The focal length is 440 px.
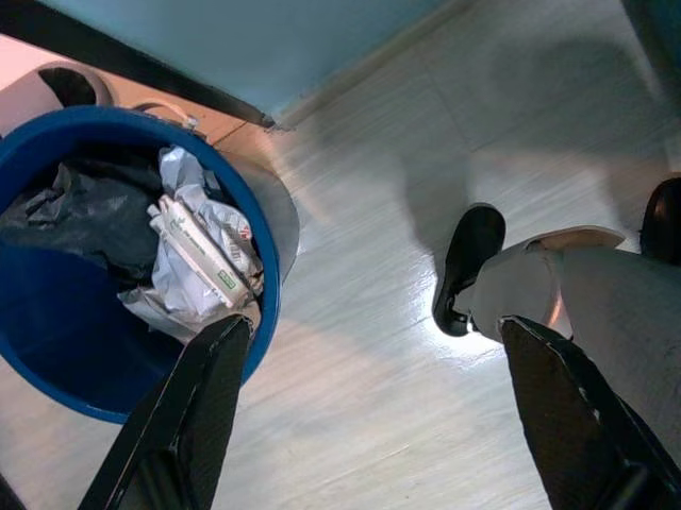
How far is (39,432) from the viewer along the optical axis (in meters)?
0.75

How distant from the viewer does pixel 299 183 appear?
24.51 inches

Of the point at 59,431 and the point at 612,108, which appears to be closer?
the point at 612,108

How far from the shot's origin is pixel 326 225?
0.63 meters

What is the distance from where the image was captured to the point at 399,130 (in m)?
0.60

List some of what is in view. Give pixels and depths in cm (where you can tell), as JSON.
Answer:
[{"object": "pale floor", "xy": [351, 351], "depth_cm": 65.1}, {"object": "blue bin", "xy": [108, 118]}]

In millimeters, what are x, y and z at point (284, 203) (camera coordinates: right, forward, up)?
(-79, 587, 68)

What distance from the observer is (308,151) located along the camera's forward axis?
2.018ft

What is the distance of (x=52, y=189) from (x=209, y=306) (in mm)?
195

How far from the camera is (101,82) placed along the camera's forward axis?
57.9cm

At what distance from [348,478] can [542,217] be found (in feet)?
1.61

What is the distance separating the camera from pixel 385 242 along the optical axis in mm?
626

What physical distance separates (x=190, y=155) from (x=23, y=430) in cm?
62.2

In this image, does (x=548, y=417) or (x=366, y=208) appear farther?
(x=366, y=208)

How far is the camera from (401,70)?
58.9 centimetres

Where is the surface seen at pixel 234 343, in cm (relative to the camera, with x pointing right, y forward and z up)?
(-2.5, 10.0, -2.1)

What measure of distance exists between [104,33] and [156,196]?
0.811 ft

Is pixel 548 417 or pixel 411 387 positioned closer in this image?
pixel 548 417
